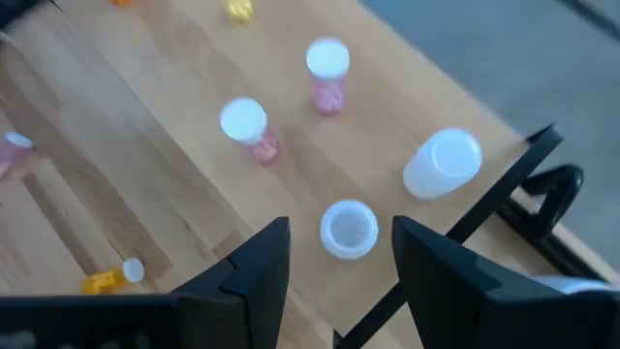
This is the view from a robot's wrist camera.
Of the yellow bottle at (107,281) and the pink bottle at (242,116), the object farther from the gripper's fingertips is the yellow bottle.
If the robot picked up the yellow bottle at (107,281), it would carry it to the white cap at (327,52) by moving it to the right in the frame.
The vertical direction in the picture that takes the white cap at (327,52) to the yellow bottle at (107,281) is down.
